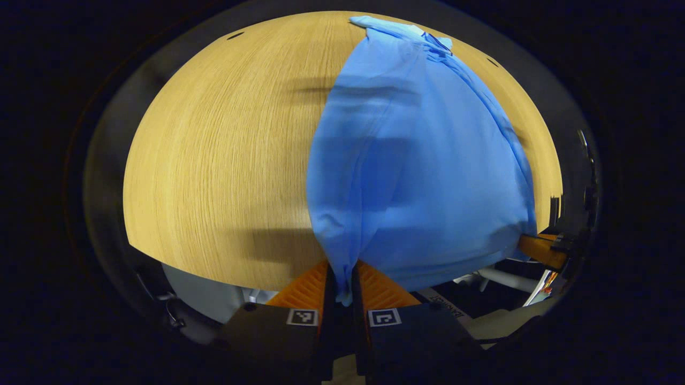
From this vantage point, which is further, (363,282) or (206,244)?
(206,244)

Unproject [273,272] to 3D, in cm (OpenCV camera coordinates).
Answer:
(-6.5, 8.3, 13.8)

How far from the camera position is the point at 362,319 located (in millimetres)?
61

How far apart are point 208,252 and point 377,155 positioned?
0.673 ft

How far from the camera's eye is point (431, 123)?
0.15m

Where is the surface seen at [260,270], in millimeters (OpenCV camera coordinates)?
(-79, 82, 137)

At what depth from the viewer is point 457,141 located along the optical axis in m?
0.15

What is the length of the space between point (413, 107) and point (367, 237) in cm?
15.7

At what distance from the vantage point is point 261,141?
142mm

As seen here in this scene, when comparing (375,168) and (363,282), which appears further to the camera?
(375,168)

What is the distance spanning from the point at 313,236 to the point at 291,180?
0.190 ft

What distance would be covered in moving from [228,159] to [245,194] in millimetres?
47

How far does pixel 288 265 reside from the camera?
140 millimetres

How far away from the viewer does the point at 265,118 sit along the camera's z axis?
0.471ft

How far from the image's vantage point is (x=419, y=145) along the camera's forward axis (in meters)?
0.15

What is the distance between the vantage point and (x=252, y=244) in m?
0.14

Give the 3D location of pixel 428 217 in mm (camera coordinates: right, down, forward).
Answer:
(81, 23, 144)

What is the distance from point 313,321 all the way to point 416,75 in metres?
0.28

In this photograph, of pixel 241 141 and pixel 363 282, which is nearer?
pixel 363 282

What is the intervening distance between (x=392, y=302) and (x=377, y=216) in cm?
8.0

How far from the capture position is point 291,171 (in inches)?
5.61
